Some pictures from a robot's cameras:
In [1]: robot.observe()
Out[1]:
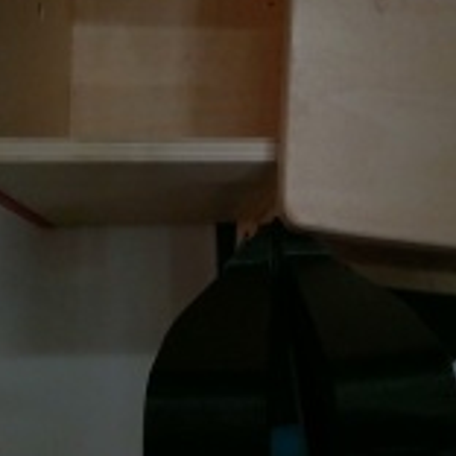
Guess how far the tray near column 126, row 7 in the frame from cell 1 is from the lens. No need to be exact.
9 inches.
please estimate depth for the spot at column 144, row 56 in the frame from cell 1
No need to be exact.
9 inches.
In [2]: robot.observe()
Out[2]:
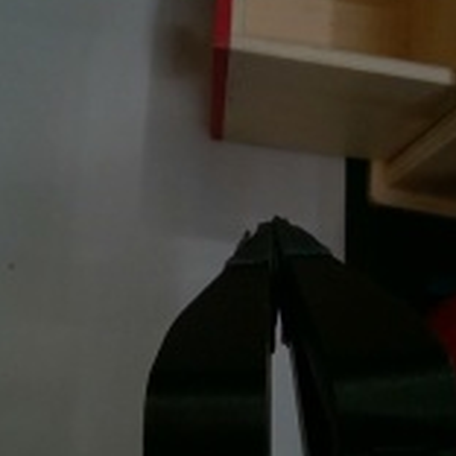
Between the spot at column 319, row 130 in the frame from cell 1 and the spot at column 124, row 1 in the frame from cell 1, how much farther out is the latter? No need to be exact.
4 inches.
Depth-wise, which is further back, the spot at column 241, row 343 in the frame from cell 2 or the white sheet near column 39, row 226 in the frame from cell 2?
The white sheet near column 39, row 226 in the frame from cell 2.
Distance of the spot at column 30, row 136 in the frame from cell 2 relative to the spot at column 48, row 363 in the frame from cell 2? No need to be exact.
4 inches.
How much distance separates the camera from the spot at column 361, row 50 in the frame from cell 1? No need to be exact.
5 inches.
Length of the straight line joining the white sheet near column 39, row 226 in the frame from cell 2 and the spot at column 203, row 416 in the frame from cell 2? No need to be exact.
8 inches.
